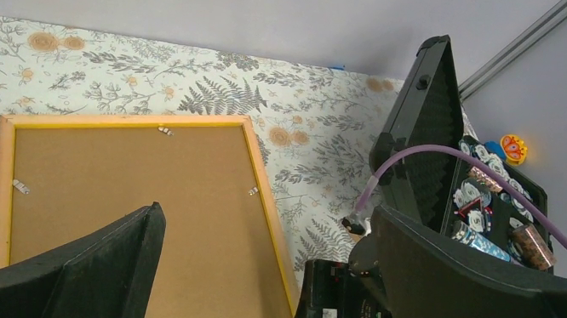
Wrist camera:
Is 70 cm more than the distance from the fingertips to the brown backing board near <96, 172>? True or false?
True.
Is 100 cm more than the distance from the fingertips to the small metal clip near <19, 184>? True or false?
True.
